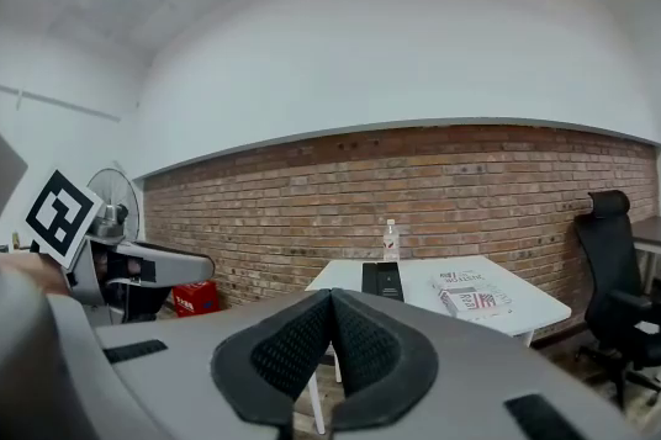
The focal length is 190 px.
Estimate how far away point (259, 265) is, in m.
1.152
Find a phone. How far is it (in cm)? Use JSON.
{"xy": [381, 281], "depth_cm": 53.5}
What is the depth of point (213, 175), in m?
1.289
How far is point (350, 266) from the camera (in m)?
0.893
